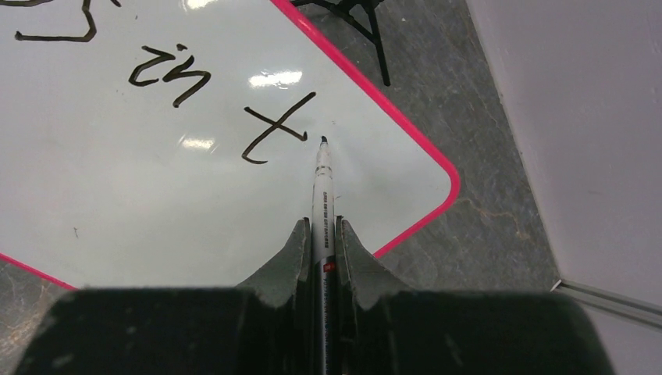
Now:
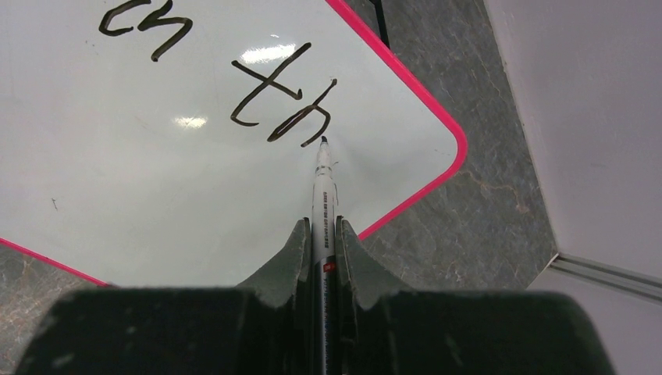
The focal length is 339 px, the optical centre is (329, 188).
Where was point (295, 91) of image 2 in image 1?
[301, 133]
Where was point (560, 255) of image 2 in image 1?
[562, 281]
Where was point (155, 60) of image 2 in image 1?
[176, 106]
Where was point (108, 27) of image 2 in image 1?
[137, 79]
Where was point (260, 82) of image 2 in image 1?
[269, 125]
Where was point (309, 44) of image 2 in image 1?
[314, 93]
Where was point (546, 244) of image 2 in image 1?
[548, 271]
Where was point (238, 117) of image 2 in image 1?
[249, 156]
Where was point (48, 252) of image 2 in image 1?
[66, 278]
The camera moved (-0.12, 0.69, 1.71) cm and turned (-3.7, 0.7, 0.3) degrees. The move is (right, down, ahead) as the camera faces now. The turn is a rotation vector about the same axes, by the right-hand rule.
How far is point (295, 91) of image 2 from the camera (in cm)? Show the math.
Match in image 1: (301, 133)
Lens distortion: small
With the camera's turn undone = (301, 133) rotated by (3.7, -0.7, -0.3) degrees = (296, 110)
Shift in y = 110 - 91 = 19 px
Pixels from centre = 110 - 188 = -78 px
Depth = (focal length × move down - pixels from centre × move ahead) / shift = (339 × 0.69 - (-78) × 1.71) / 19 = (233.91 - (-133.38)) / 19 = 367.29 / 19 = 19.3 cm
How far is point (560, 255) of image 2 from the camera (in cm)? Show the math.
Match in image 1: (562, 281)
Lens distortion: small
With the camera's turn undone = (562, 281) rotated by (3.7, -0.7, -0.3) degrees = (553, 256)
Shift in x = 553 - 560 = -7 px, too small to triangulate
Estimated depth ≈ 63.6 cm
